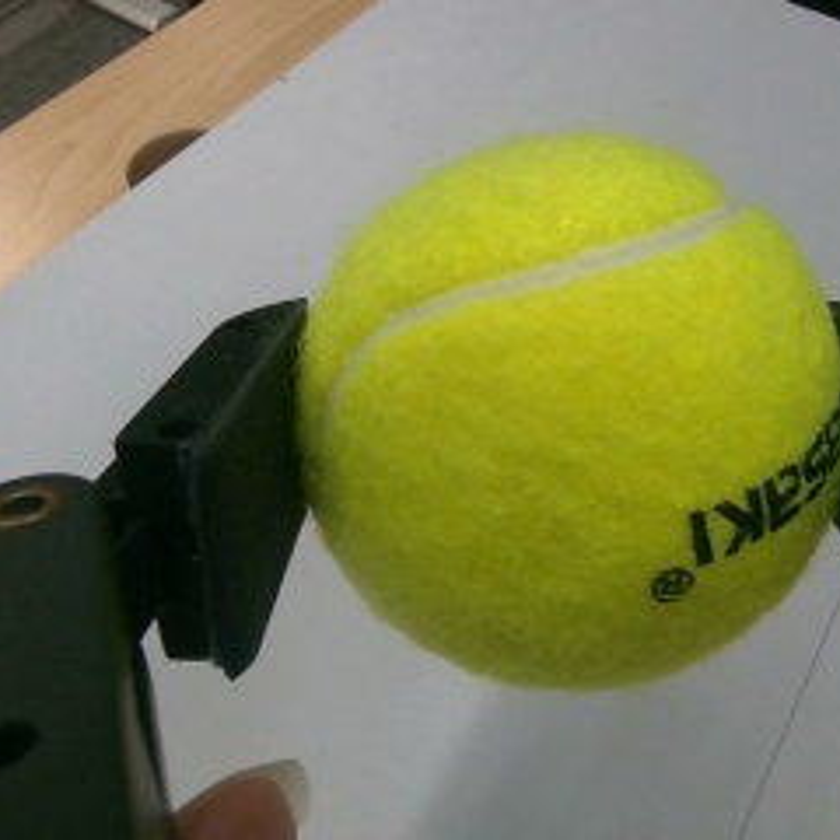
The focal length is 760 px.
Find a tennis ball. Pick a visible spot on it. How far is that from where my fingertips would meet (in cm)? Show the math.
Where the fingertips would meet: pixel (547, 386), depth ≈ 10.8 cm
Tennis ball: pixel (572, 428), depth ≈ 7.8 cm
Ahead = object depth − fingertip depth = 7.8 − 10.8 = -3.0 cm
Right of the fingertips ≈ 0.1 cm
Down from the fingertips ≈ 0.6 cm
Total distance = √(ahead² + right² + down²) = √((-3.0)² + 0.1² + 0.6²) = 3.1 cm
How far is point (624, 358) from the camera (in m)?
0.078
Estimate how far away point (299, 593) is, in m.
0.219
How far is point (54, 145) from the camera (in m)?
0.348
